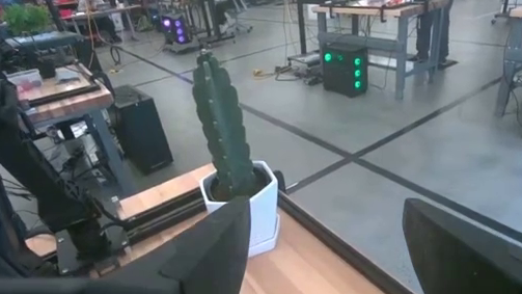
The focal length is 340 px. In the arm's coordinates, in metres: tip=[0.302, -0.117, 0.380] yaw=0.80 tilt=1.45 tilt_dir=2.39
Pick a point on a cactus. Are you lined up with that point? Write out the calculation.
Cactus: at (223, 122)
Where the gripper would land, going straight down: below the picture
Offset right in the picture: about -0.134 m
Offset up in the picture: about 0.399 m
Picture right, in the arm's axes = (cos(yaw), sin(yaw)) = (cos(0.80), sin(0.80)) = (0.697, 0.717)
Picture up, in the arm's axes = (-sin(yaw), cos(yaw)) = (-0.717, 0.697)
Move = offset right * picture right + offset up * picture up = -0.134 * (0.697, 0.717) + 0.399 * (-0.717, 0.697) = (-0.379, 0.182) m
Target = tip + move = (0.302, -0.117) + (-0.379, 0.182) = (-0.077, 0.065) m
Distance to move = sqrt((-0.379)^2 + 0.182^2) = 0.420 m
Lined up (within 0.02 m)? 0.420 >= 0.02, so no
